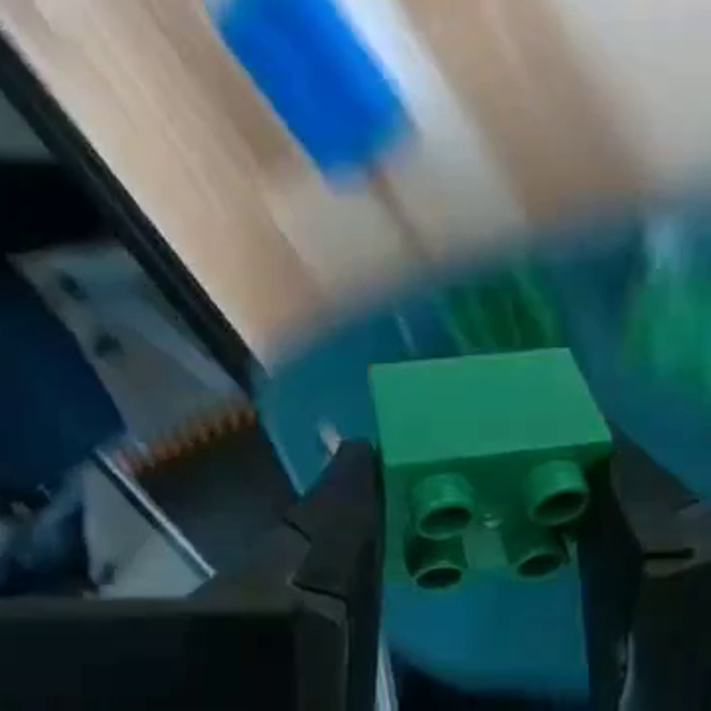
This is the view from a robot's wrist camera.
Operator: How far do the fingertips need to slide left or right to match up with the green block @ [488, 471]?
Robot: Right: 5 millimetres
